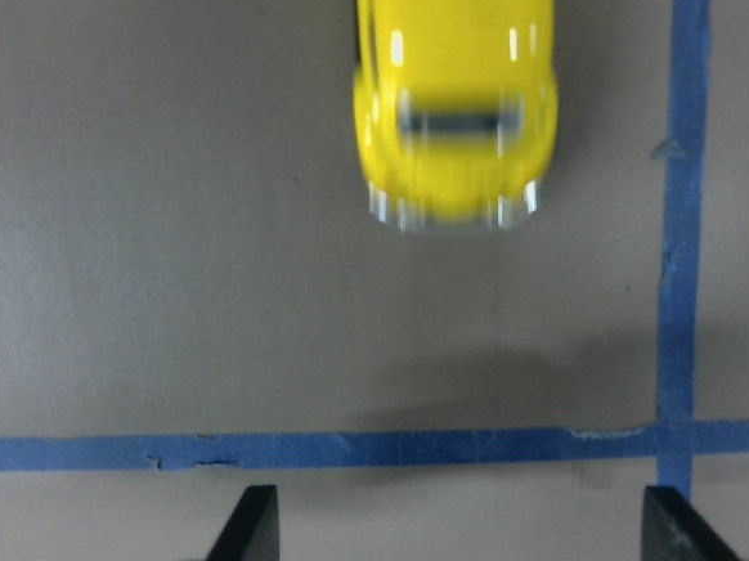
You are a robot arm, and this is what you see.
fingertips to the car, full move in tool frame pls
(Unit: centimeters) Left 0.3 cm, up 10.2 cm, back 2.6 cm
